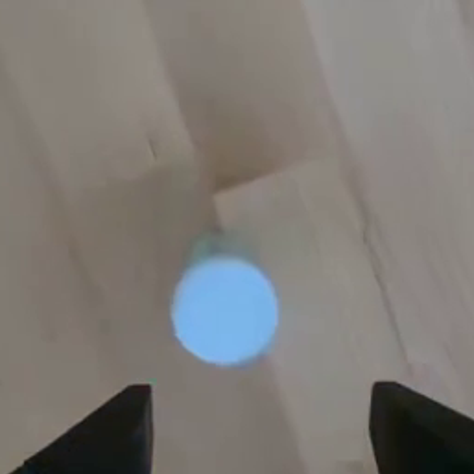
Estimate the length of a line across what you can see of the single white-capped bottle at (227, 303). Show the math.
True size ≈ 2.6 cm
Edges: (179, 282), (277, 325)
Size in the image = √((277 - 179)² + (325 - 282)²) = 107 px
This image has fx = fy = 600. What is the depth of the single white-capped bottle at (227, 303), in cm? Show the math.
Distance from the camera = focal length × true size / size in the image = 600 × 2.6 / 107 = 14.6 cm
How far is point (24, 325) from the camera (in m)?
0.210
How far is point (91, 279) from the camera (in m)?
0.206
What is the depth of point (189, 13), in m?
0.183
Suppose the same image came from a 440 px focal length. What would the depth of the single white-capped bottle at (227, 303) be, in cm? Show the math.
Distance from the camera = focal length × true size / size in the image = 440 × 2.6 / 107 = 10.7 cm
